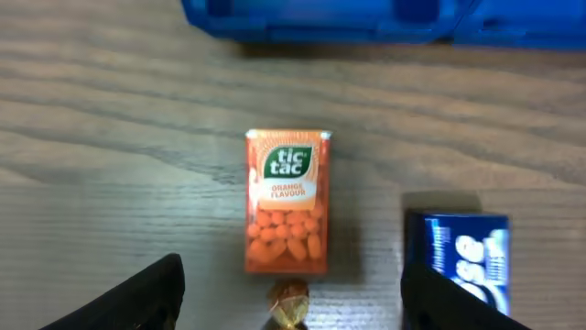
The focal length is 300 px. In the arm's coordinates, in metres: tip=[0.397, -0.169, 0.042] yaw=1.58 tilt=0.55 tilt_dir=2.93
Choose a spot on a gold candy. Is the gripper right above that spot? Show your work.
Gold candy: pixel (288, 302)
Where the gripper would land: (281, 251)
Offset right in the image ≈ 0.005 m
Offset up in the image ≈ -0.025 m
Image right, in the arm's axes = (cos(yaw), sin(yaw)) = (cos(1.58), sin(1.58)) = (-0.009, 1.000)
Image up, in the arm's axes = (-sin(yaw), cos(yaw)) = (-1.000, -0.009)
Move = offset right × image right + offset up × image up = 0.005 × (-0.009, 1.000) + (-0.025) × (-1.000, -0.009) = (0.025, 0.005) m
New position = tip + move = (0.397, -0.169) + (0.025, 0.005) = (0.422, -0.164) m
Distance to move = √(0.025² + 0.005²) = 0.025 m
Lined up (within 0.02 m)? 0.025 ≥ 0.02, so no
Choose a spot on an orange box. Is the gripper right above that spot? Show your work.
Orange box: pixel (286, 202)
Where the gripper would land: (281, 251)
Offset right in the image ≈ 0.001 m
Offset up in the image ≈ 0.022 m
Image right, in the arm's axes = (cos(yaw), sin(yaw)) = (cos(1.58), sin(1.58)) = (-0.009, 1.000)
Image up, in the arm's axes = (-sin(yaw), cos(yaw)) = (-1.000, -0.009)
Move = offset right × image right + offset up × image up = 0.001 × (-0.009, 1.000) + 0.022 × (-1.000, -0.009) = (-0.022, 0.001) m
New position = tip + move = (0.397, -0.169) + (-0.022, 0.001) = (0.375, -0.168) m
Distance to move = √((-0.022)² + 0.001²) = 0.022 m
Lined up (within 0.02 m)? 0.022 ≥ 0.02, so no
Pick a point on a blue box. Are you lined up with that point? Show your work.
Blue box: pixel (458, 261)
Where the gripper would land: (281, 251)
Offset right in the image ≈ 0.073 m
Offset up in the image ≈ -0.001 m
Image right, in the arm's axes = (cos(yaw), sin(yaw)) = (cos(1.58), sin(1.58)) = (-0.009, 1.000)
Image up, in the arm's axes = (-sin(yaw), cos(yaw)) = (-1.000, -0.009)
Move = offset right × image right + offset up × image up = 0.073 × (-0.009, 1.000) + (-0.001) × (-1.000, -0.009) = (0.000, 0.073) m
New position = tip + move = (0.397, -0.169) + (0.000, 0.073) = (0.397, -0.096) m
Distance to move = √(0.000² + 0.073²) = 0.073 m
Lined up (within 0.02 m)? 0.073 ≥ 0.02, so no
